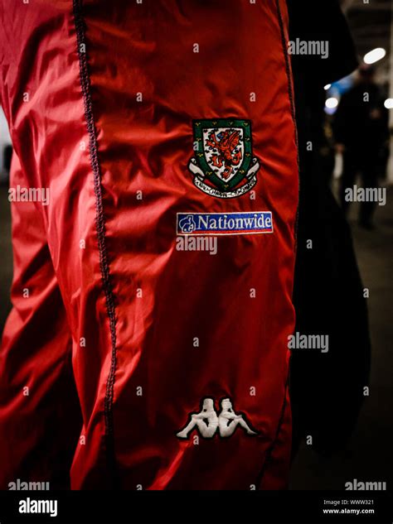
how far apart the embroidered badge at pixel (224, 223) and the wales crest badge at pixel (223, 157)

about 2.4 inches

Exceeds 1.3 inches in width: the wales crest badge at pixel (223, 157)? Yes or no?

yes

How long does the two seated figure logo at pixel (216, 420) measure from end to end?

about 2.7 inches

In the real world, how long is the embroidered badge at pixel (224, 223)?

about 3.5 inches

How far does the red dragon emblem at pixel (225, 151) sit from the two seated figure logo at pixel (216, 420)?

about 10.1 inches

